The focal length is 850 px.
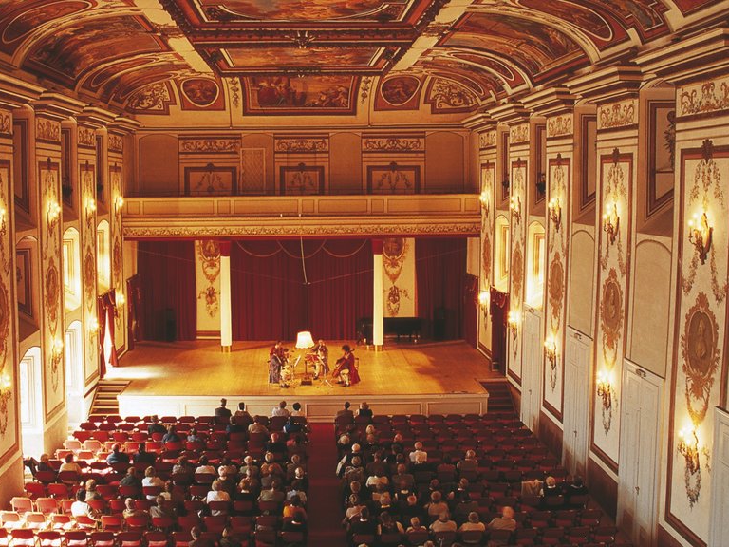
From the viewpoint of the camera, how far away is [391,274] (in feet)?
105

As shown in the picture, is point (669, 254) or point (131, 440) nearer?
point (669, 254)

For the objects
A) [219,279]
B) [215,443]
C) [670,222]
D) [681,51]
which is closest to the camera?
[681,51]

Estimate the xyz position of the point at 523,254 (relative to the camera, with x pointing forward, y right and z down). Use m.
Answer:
(23.00, 4.26, -0.52)

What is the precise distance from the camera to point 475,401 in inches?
935

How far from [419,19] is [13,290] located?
992 cm

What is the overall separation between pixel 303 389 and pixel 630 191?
1189cm

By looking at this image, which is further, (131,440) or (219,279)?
(219,279)

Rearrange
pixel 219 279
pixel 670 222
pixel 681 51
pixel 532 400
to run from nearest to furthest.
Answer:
1. pixel 681 51
2. pixel 670 222
3. pixel 532 400
4. pixel 219 279

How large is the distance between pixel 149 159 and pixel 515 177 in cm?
1371

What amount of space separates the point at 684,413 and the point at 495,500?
3868 millimetres

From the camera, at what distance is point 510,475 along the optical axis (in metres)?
16.5

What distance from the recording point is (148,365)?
89.1 ft

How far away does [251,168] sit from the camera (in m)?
30.5

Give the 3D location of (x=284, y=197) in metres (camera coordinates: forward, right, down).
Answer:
(28.40, -2.70, -2.57)

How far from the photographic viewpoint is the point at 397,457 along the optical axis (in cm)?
1690

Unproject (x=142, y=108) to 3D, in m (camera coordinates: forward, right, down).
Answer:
(29.65, -7.84, -5.83)

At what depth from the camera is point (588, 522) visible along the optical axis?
14.4 meters

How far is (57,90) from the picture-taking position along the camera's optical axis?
19867 mm

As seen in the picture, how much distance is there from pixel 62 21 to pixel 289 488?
10057 millimetres

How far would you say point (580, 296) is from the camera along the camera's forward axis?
1836 cm

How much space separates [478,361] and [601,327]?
10906 mm

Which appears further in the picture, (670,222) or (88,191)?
(88,191)
